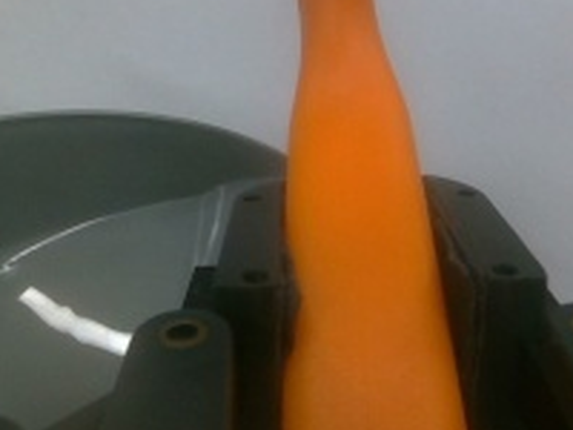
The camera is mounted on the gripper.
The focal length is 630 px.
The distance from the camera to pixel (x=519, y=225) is 17 cm.
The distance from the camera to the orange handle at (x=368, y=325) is 8 cm.
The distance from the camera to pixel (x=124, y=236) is 17 cm.
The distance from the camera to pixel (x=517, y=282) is 7 cm.
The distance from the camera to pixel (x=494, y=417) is 8 cm.
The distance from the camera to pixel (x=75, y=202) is 17 cm.
